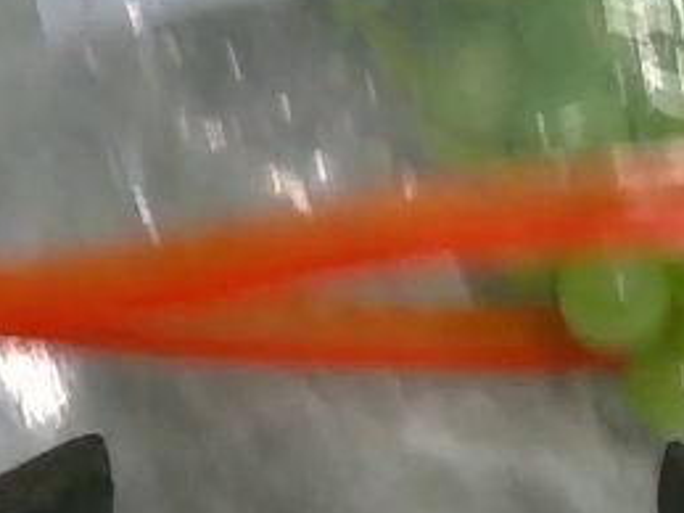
The spot at column 254, row 252 lies at roughly 12.2 centimeters from the camera.
Of the spot at column 431, row 122 and the spot at column 447, row 231, the more distant from the viewpoint is the spot at column 431, row 122.
Looking through the camera, the spot at column 157, row 493 is about 18.9 centimeters away.
The estimated distance from the spot at column 157, row 493 to the spot at column 550, row 302 is 8.0 centimeters.
